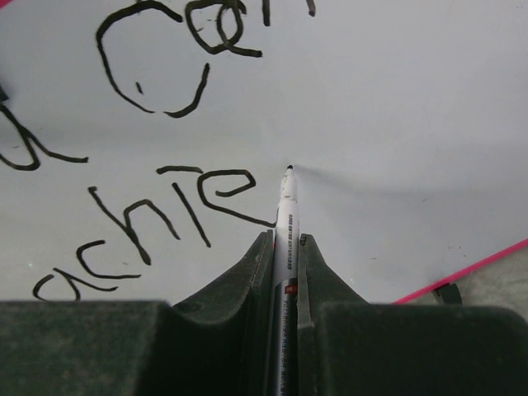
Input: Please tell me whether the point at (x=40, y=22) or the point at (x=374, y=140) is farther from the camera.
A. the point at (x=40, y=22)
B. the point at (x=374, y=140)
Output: B.
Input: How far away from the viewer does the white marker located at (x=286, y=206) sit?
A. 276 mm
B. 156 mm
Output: B.
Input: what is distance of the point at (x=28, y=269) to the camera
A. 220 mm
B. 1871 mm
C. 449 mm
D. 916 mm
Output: A.
